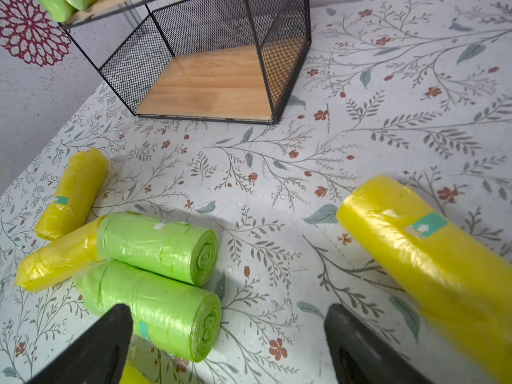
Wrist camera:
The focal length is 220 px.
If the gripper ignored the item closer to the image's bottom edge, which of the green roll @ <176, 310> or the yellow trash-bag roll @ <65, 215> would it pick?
the yellow trash-bag roll
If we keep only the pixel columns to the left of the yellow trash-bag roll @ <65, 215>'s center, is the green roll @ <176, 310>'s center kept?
no
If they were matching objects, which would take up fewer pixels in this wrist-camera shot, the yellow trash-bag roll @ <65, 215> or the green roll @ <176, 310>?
the yellow trash-bag roll
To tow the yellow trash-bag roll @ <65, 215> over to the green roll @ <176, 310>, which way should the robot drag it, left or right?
right
